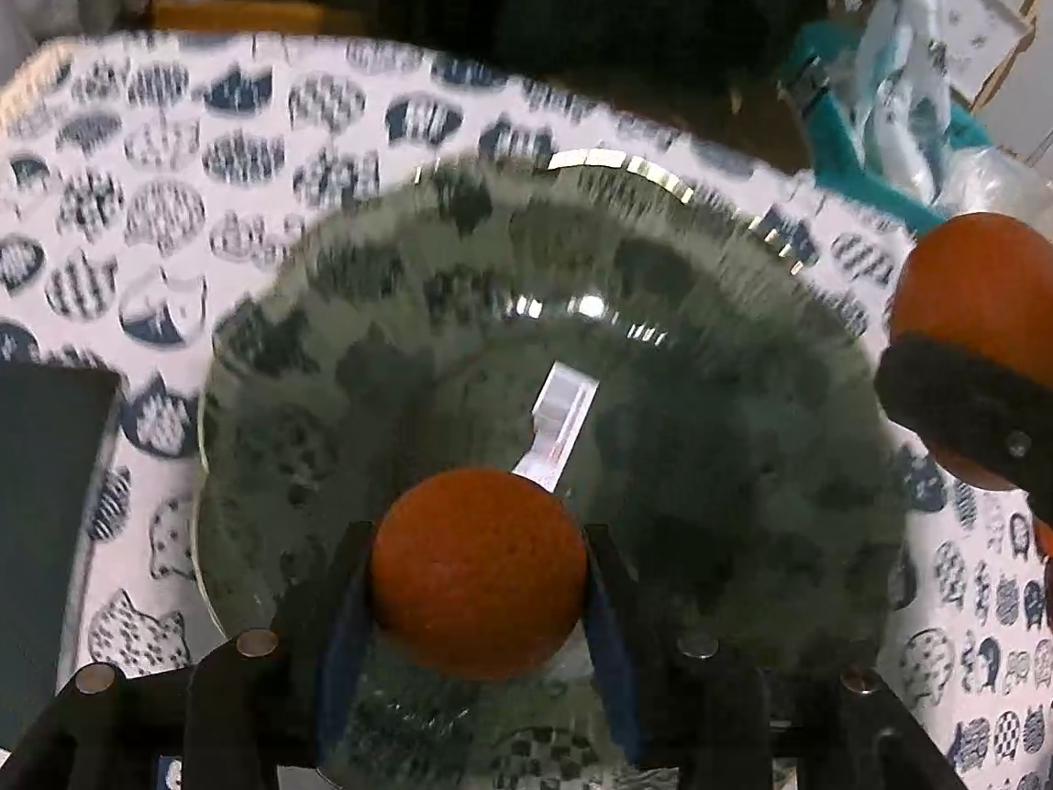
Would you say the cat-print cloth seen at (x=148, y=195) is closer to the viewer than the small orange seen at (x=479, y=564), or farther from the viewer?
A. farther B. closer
A
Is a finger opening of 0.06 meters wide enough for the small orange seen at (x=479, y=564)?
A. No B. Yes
B
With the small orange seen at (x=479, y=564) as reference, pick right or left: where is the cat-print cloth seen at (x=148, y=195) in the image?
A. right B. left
B
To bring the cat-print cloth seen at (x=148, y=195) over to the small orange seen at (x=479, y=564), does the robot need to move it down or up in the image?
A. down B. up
A
